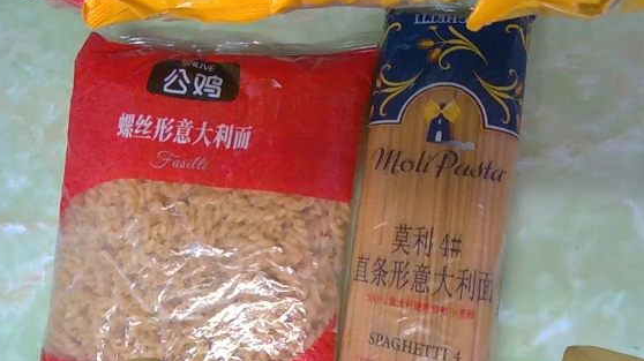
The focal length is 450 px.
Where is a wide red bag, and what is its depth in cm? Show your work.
Pixel: (210, 163)
Opposite edges: (60, 229), (343, 261)
Apparent span = sqrt((343 - 60)**2 + (261 - 229)**2) = 285 px
Real span ~ 16.4 cm
Depth = focal length * real span / apparent span = 450 * 16.4 / 285 = 25.9 cm
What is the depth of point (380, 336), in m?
0.22
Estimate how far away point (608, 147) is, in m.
0.24
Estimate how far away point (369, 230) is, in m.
0.23
